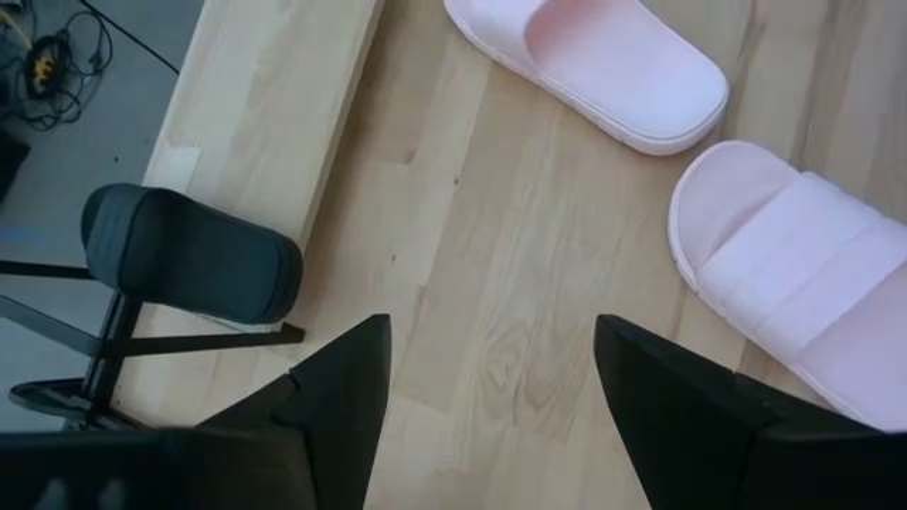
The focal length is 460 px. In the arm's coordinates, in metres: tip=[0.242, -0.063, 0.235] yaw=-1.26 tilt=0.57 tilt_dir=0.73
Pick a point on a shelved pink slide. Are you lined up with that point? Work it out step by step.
Shelved pink slide: pixel (791, 254)
Where the gripper would land: (555, 337)
Error right in the picture ≈ 0.140 m
Error up in the picture ≈ 0.047 m
Picture right, in the arm's axes = (cos(yaw), sin(yaw)) = (cos(-1.26), sin(-1.26)) = (0.306, -0.952)
Picture up, in the arm's axes = (-sin(yaw), cos(yaw)) = (0.952, 0.306)
Move = error right × picture right + error up × picture up = 0.140 × (0.306, -0.952) + 0.047 × (0.952, 0.306) = (0.088, -0.119) m
Goal = tip + move = (0.242, -0.063) + (0.088, -0.119) = (0.330, -0.182) m
Length of the move = √(0.088² + (-0.119)²) = 0.148 m
Lined up (within 0.02 m)? 0.148 ≥ 0.02, so no
